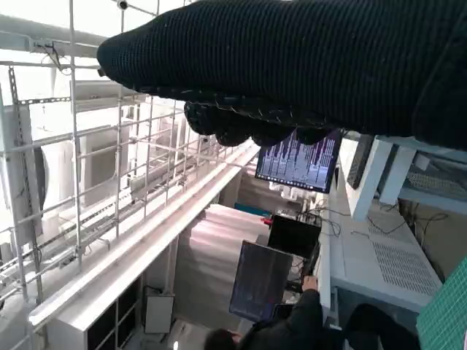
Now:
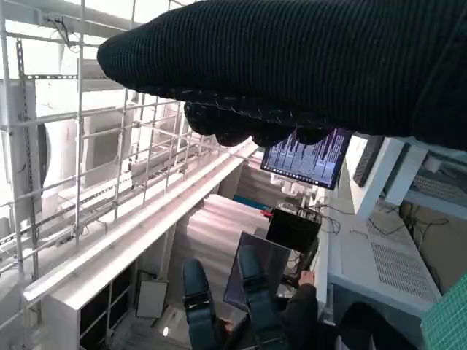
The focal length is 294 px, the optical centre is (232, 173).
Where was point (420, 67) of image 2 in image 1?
on the gripper
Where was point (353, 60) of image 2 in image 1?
on the gripper
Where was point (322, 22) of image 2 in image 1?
on the gripper
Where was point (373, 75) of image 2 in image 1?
on the gripper
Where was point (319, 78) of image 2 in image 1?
on the gripper
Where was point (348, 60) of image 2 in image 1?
on the gripper
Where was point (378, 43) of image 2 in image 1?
on the gripper
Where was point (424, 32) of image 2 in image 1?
on the gripper
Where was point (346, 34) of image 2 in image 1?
on the gripper
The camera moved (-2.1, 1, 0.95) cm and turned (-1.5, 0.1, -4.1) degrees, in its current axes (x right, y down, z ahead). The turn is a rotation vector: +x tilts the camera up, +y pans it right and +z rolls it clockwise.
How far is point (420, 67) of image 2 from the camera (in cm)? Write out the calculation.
In image 1: it moves with the camera, so can't triangulate
Depth by eye ≈ 5.1 cm
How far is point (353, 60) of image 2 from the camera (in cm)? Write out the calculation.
In image 1: it moves with the camera, so can't triangulate
Depth by eye ≈ 5.6 cm
